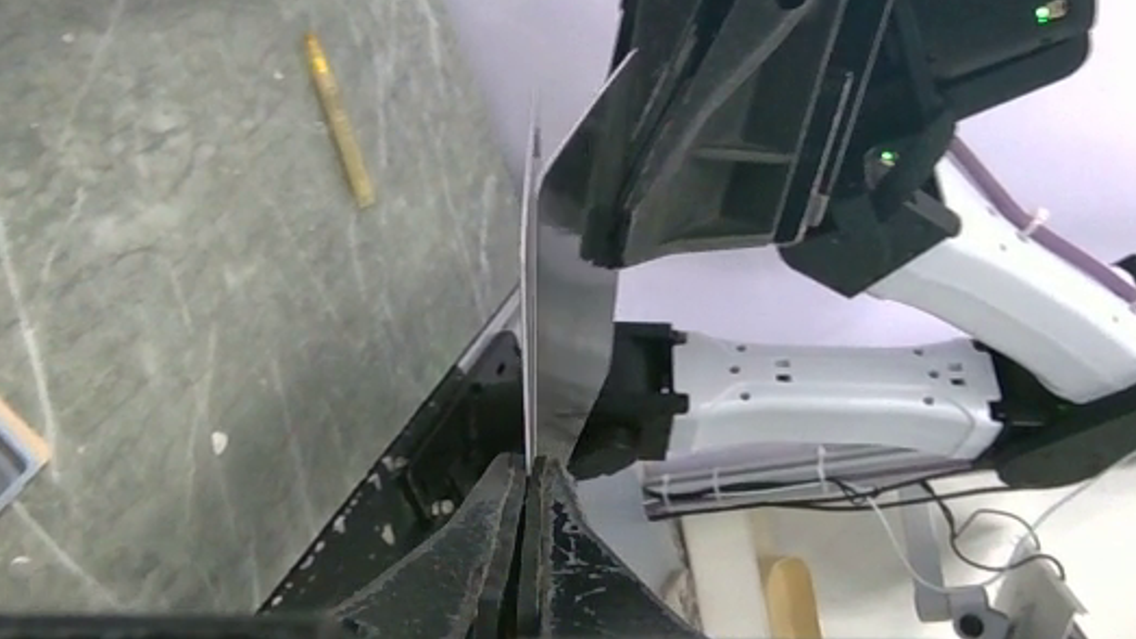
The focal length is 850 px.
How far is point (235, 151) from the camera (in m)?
0.43
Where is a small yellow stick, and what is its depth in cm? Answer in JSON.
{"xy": [335, 118], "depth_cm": 50.9}
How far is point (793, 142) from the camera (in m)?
0.23
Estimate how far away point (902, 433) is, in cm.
50.7
